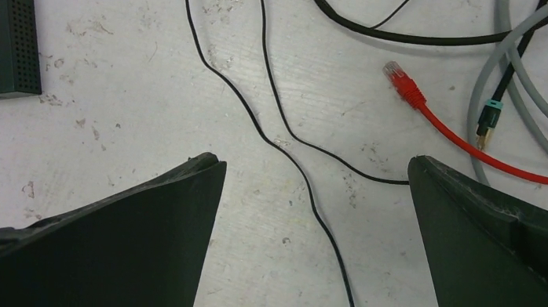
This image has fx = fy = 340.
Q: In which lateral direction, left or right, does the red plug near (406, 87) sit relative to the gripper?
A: I'm going with right.
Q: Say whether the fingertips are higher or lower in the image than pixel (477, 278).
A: In the image, the fingertips appear higher than pixel (477, 278).
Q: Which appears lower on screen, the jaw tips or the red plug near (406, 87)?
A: The jaw tips are lower in the image.
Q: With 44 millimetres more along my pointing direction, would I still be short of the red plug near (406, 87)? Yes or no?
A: Yes
